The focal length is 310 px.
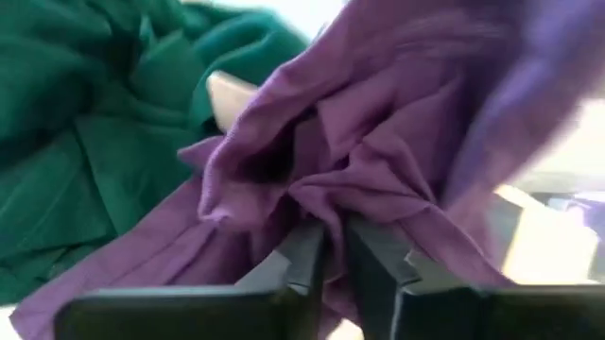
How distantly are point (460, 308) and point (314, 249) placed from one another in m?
0.04

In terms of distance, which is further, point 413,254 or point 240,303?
point 413,254

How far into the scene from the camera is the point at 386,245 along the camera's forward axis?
0.08m

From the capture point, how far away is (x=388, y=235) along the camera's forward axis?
0.277 ft

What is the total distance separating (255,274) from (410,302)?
31mm

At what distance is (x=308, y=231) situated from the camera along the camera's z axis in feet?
0.29

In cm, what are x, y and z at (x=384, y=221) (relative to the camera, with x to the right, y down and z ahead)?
(2.4, 1.6, 9.9)

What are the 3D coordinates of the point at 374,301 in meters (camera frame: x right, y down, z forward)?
(0.016, 0.032, 0.075)

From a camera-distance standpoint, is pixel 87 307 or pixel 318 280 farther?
pixel 318 280

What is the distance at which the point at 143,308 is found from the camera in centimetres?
3.6

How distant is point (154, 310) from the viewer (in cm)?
3.6

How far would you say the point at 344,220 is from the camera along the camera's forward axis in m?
0.10

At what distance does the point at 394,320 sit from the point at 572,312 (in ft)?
0.11

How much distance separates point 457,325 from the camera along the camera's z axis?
0.137 ft

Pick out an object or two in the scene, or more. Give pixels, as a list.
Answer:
- dark teal towel (85, 142)
- purple towel (378, 132)

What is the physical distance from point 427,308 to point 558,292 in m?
0.02

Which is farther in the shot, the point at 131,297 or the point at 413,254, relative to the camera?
the point at 413,254

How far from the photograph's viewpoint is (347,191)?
0.10 metres
